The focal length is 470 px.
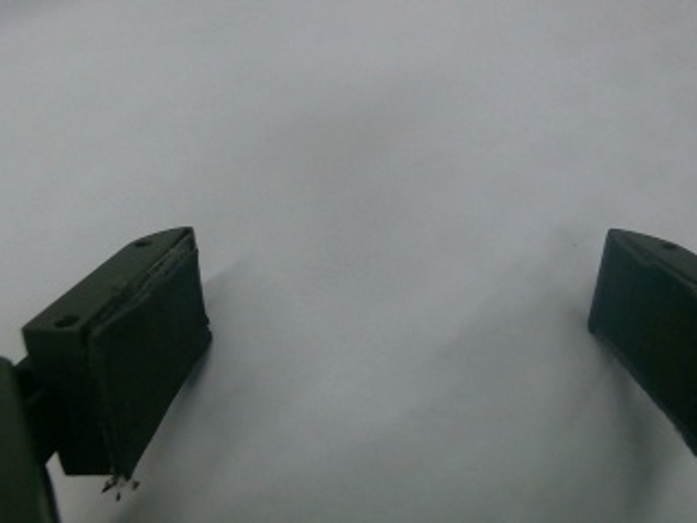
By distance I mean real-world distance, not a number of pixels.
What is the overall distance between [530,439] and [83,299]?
8.3 centimetres

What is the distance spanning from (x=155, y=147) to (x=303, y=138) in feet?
0.124

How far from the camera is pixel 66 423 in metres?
0.062

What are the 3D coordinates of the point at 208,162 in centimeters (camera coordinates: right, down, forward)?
(-3.5, -2.5, 12.1)

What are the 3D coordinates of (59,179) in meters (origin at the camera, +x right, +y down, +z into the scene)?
(-0.071, -0.020, 0.120)

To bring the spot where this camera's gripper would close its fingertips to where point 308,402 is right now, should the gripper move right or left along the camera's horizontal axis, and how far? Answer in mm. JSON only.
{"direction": "left", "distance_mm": 23}

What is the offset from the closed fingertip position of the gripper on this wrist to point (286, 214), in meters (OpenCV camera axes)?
(-0.029, -0.013, 0.003)

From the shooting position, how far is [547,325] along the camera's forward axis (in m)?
0.102

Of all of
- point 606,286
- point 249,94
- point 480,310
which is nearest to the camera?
point 606,286

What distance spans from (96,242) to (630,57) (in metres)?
0.152

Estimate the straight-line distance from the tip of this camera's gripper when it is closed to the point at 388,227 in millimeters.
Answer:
11

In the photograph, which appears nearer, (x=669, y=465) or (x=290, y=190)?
(x=669, y=465)

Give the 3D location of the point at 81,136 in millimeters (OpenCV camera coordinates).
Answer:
(-69, -32, 125)

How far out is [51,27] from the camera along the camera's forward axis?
0.141 meters

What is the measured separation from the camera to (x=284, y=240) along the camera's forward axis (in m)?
0.112

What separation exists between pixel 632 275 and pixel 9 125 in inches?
5.90

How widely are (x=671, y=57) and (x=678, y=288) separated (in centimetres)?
10.3

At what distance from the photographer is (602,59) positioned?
132mm

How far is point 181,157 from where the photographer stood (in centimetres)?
12.1

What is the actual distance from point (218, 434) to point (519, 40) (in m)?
0.132

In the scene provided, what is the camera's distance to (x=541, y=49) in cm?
13.5

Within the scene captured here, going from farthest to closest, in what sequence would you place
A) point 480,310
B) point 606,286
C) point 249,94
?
point 249,94, point 480,310, point 606,286

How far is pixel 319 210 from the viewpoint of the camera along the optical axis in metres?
0.115

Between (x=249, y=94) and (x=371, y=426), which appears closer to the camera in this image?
(x=371, y=426)

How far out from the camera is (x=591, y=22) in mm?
138

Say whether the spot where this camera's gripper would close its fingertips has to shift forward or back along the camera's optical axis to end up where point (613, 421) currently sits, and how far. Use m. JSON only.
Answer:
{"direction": "back", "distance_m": 0.017}

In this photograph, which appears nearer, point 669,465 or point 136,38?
point 669,465
